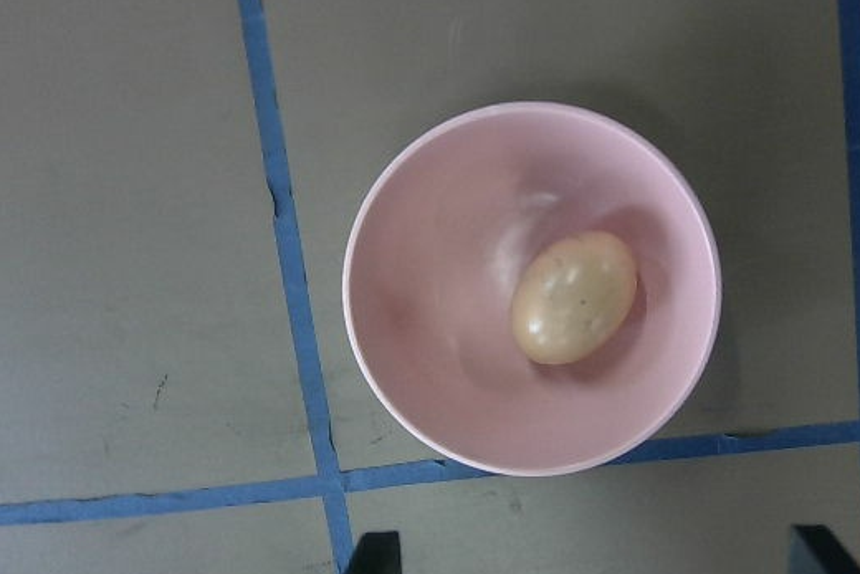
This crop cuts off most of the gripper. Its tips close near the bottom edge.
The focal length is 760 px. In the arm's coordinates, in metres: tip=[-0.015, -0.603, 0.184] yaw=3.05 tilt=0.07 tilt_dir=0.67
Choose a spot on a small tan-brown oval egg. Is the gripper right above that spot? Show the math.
Small tan-brown oval egg: at (576, 293)
Spot straight below the gripper: (578, 368)
Gap right in the image: about -0.002 m
Gap up in the image: about 0.034 m
Image right, in the arm's axes = (cos(yaw), sin(yaw)) = (cos(3.05), sin(3.05)) = (-0.996, 0.091)
Image up, in the arm's axes = (-sin(yaw), cos(yaw)) = (-0.091, -0.996)
Move = gap right * image right + gap up * image up = -0.002 * (-0.996, 0.091) + 0.034 * (-0.091, -0.996) = (-0.001, -0.034) m
New position = tip + move = (-0.015, -0.603) + (-0.001, -0.034) = (-0.016, -0.637) m
Distance to move = sqrt((-0.001)^2 + (-0.034)^2) = 0.034 m
Lined up (within 0.02 m)? 0.034 >= 0.02, so no
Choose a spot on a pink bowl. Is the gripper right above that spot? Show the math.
Pink bowl: at (513, 177)
Spot straight below the gripper: (578, 368)
Gap right in the image: about -0.026 m
Gap up in the image: about 0.077 m
Image right, in the arm's axes = (cos(yaw), sin(yaw)) = (cos(3.05), sin(3.05)) = (-0.996, 0.091)
Image up, in the arm's axes = (-sin(yaw), cos(yaw)) = (-0.091, -0.996)
Move = gap right * image right + gap up * image up = -0.026 * (-0.996, 0.091) + 0.077 * (-0.091, -0.996) = (0.019, -0.079) m
New position = tip + move = (-0.015, -0.603) + (0.019, -0.079) = (0.004, -0.682) m
Distance to move = sqrt(0.019^2 + (-0.079)^2) = 0.081 m
Lined up (within 0.02 m)? 0.081 >= 0.02, so no
